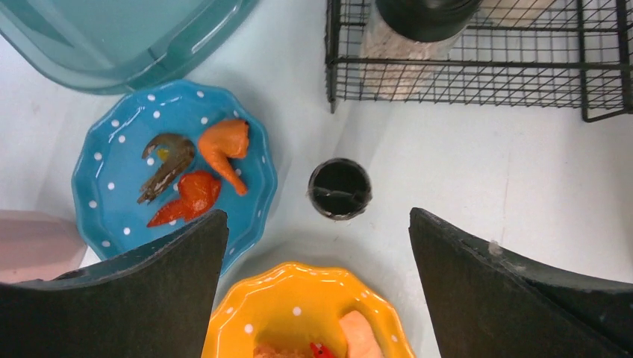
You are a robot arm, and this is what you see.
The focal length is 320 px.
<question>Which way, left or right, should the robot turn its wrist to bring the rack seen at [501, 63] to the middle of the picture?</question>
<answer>Right.</answer>
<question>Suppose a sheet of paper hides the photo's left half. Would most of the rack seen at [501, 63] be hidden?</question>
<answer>No.</answer>
